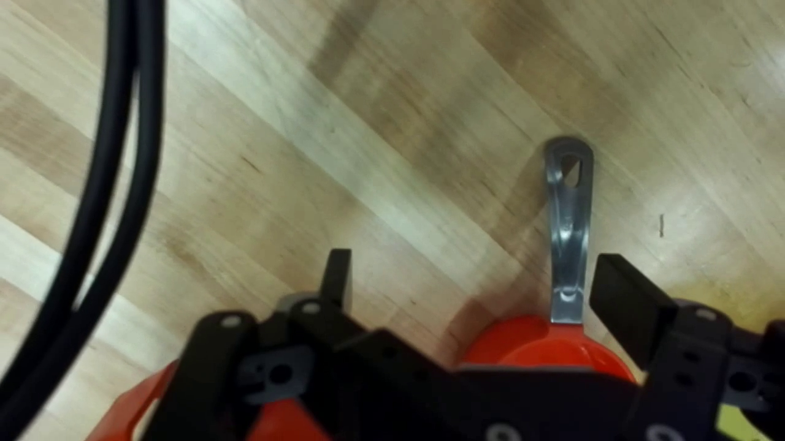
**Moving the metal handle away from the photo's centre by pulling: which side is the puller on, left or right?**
right

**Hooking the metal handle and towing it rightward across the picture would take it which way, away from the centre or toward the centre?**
away from the centre

